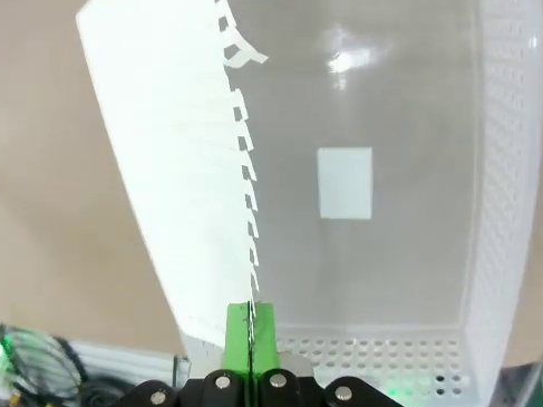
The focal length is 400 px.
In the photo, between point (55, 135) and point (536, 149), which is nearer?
point (536, 149)

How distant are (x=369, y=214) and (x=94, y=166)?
0.22 meters

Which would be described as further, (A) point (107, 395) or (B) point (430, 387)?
(A) point (107, 395)

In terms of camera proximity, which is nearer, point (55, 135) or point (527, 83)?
point (527, 83)

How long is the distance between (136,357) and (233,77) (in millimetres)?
548

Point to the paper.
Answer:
[174,164]

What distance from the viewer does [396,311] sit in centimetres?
30.0

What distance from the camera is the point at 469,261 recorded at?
0.873ft

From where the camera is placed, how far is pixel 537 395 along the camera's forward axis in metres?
1.03

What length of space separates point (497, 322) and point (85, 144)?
12.72 inches

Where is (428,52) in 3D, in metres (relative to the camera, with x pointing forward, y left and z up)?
(0.219, -0.094, 0.090)

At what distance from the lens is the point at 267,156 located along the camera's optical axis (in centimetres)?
27.0

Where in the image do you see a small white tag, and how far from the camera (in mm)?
(345,183), 266 mm

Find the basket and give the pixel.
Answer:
[510, 164]

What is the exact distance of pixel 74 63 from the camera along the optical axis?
274mm

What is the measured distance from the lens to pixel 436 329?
0.974 feet

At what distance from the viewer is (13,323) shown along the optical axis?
45.1cm

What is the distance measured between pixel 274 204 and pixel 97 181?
15.1 cm

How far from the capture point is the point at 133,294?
14.21 inches

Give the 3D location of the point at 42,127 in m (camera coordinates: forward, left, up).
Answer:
(0.306, 0.195, 0.067)
